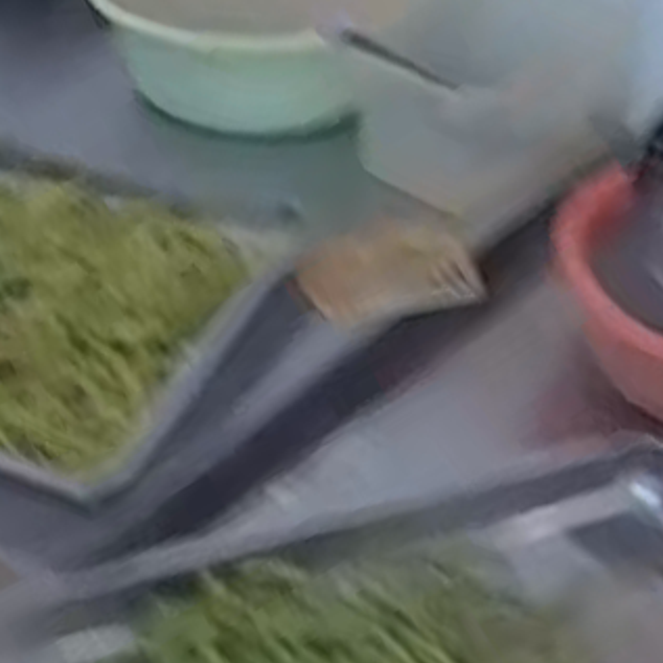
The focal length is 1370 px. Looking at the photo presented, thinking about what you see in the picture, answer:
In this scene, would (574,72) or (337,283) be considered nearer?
(337,283)

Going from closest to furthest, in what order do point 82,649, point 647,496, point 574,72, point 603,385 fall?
point 82,649 → point 647,496 → point 603,385 → point 574,72

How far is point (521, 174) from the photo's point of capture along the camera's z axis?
3.860ft

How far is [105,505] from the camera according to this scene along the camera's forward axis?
90.5 centimetres

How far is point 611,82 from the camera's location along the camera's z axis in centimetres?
134.4

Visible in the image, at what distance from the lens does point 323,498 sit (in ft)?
3.24

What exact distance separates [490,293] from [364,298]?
105mm

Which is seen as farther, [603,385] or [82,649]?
[603,385]

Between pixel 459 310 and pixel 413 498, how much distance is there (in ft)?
0.63

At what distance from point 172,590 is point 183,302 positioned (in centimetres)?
27.8

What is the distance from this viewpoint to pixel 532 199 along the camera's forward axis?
118.4 centimetres

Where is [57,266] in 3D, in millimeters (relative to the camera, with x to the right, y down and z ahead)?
(-220, -52, 1088)

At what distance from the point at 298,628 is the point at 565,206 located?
406 millimetres

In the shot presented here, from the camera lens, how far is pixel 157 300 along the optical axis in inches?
42.21

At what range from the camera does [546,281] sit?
1116mm

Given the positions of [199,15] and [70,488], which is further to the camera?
[199,15]

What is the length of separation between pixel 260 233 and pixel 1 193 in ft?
0.76

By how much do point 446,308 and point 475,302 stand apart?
0.03 metres

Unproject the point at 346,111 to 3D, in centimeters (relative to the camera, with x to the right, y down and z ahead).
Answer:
(1.1, -18.6, 118.6)

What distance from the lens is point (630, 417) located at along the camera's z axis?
3.571ft

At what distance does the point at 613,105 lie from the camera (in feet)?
4.47

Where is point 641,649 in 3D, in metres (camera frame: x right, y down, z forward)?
(0.199, 0.206, 0.895)

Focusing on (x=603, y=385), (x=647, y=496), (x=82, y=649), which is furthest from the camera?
(x=603, y=385)
